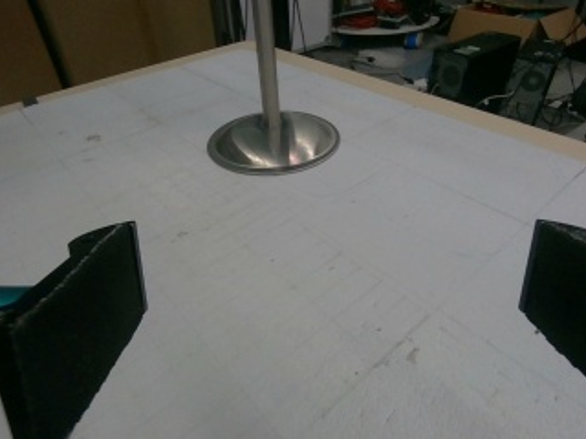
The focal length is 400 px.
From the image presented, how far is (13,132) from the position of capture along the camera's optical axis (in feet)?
1.665

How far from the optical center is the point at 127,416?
0.214 meters

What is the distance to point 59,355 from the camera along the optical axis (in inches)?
2.49

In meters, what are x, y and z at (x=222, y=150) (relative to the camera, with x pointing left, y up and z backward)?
(0.076, 0.074, -0.429)

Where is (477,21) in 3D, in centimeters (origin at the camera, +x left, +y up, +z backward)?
(-99.4, 107.5, -214.7)

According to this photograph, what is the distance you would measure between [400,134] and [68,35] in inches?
53.42

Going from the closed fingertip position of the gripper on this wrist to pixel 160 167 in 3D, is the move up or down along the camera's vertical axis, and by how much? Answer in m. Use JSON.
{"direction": "up", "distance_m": 0.062}

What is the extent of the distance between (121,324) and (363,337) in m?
0.188

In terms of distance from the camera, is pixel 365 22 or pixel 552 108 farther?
pixel 365 22

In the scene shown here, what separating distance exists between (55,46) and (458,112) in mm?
1397

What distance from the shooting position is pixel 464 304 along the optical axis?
0.859 feet

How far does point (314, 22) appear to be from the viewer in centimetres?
221.5

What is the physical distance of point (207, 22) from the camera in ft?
5.284

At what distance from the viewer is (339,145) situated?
437 mm

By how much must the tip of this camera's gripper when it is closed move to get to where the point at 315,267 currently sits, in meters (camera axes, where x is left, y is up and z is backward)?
(-0.009, -0.029, -0.181)

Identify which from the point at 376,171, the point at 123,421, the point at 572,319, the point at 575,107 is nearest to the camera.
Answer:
the point at 572,319

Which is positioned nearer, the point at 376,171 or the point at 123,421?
the point at 123,421

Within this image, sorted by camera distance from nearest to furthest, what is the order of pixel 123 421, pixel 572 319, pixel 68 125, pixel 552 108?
pixel 572 319
pixel 123 421
pixel 68 125
pixel 552 108

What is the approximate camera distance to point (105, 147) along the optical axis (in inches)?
18.15

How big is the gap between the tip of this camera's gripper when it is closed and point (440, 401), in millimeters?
153

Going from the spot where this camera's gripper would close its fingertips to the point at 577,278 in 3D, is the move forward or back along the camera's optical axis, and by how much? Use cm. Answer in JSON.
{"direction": "back", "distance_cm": 3.9}

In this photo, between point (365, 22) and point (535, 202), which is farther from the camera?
point (365, 22)

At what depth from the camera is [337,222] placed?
334 millimetres

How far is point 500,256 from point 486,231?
0.030 m

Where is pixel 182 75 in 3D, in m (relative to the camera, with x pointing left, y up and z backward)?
(0.181, 0.235, -0.647)

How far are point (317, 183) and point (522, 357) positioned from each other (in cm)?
21.9

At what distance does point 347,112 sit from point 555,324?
0.453m
